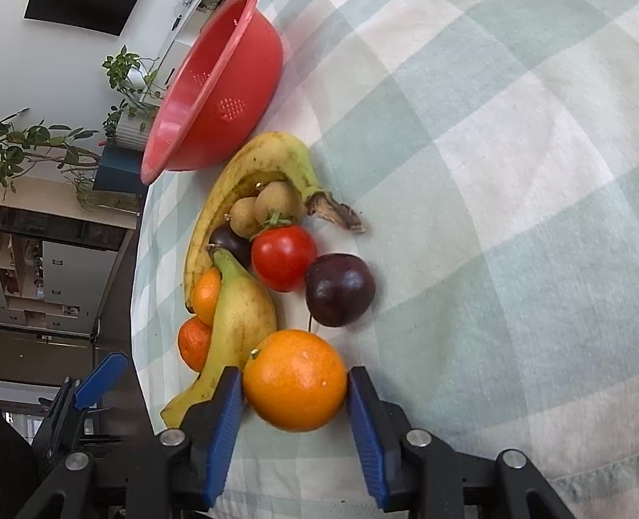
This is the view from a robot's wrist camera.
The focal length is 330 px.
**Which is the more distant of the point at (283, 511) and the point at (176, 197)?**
The point at (176, 197)

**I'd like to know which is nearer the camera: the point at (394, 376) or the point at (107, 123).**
The point at (394, 376)

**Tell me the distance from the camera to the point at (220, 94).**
18.4 centimetres

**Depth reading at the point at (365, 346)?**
12.8 centimetres

